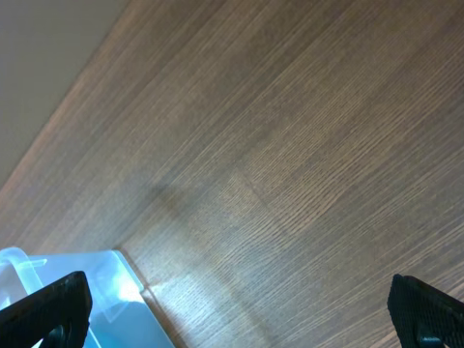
Q: distance from camera to the container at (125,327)? No need to be exact.
A: 341 mm
Q: If I want the fingers aimed exactly at the container, how do I shift them without going forward? No need to be exact.
A: 135 mm left, then 224 mm down
